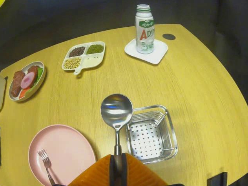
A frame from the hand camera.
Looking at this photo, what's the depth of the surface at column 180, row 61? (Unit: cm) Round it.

It's 39 cm away.

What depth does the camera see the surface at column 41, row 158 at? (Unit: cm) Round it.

Around 23 cm.

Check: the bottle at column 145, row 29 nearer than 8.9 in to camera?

No.

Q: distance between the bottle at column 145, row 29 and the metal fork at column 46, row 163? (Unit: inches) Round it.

Looks like 20 in.

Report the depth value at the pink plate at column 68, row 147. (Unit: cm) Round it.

Roughly 25 cm.

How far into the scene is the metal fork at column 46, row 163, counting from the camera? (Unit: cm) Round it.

Around 22 cm.

